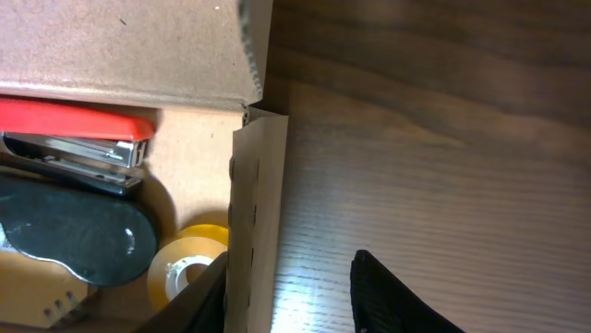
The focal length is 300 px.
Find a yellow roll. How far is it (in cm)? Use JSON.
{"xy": [189, 251], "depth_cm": 15.2}
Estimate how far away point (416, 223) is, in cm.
16.5
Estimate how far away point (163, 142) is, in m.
0.16
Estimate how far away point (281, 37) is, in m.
0.15
